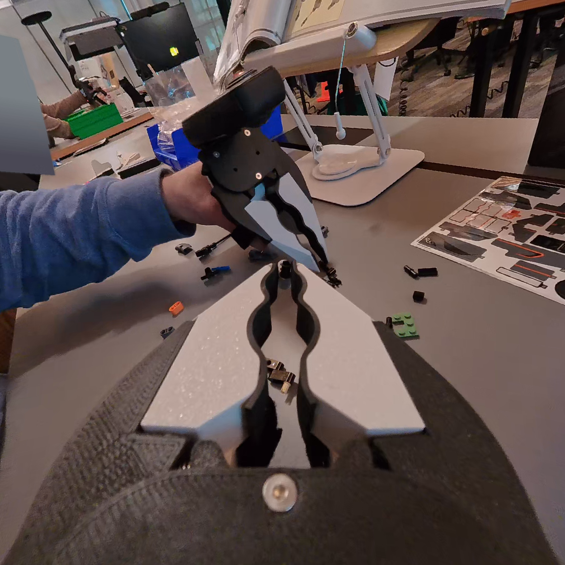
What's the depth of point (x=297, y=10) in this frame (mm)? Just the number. 363
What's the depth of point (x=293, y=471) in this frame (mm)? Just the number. 51
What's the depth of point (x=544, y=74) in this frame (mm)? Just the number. 2564
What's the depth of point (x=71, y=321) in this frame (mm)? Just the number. 388
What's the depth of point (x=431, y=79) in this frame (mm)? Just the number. 3364
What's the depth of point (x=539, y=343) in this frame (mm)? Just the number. 197
